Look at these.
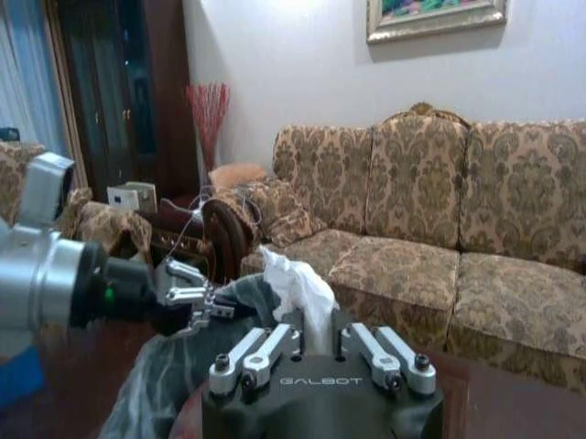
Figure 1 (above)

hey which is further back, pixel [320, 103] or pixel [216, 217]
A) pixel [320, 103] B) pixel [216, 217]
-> A
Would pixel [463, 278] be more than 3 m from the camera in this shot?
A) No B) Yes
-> A
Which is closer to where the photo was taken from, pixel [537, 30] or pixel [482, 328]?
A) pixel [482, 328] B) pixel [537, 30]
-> A
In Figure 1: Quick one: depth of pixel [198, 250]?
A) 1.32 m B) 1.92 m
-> B
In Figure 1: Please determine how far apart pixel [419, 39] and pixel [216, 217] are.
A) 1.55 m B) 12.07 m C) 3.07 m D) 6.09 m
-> A
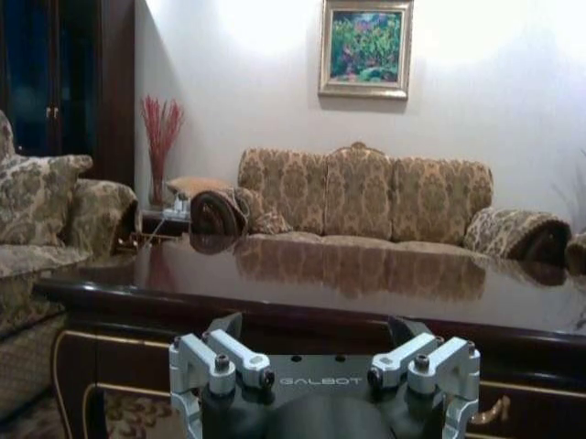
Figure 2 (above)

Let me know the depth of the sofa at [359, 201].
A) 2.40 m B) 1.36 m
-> A
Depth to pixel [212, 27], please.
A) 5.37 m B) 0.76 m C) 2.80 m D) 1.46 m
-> C
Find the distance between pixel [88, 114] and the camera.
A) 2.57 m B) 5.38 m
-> A
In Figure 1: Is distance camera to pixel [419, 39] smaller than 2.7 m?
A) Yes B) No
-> A
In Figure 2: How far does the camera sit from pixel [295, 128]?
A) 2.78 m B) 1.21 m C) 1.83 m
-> A
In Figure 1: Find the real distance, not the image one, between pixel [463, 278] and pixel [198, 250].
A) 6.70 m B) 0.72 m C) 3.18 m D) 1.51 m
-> D
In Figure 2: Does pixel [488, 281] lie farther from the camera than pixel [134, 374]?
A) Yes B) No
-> A
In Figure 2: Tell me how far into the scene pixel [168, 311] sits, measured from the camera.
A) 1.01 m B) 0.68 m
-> B
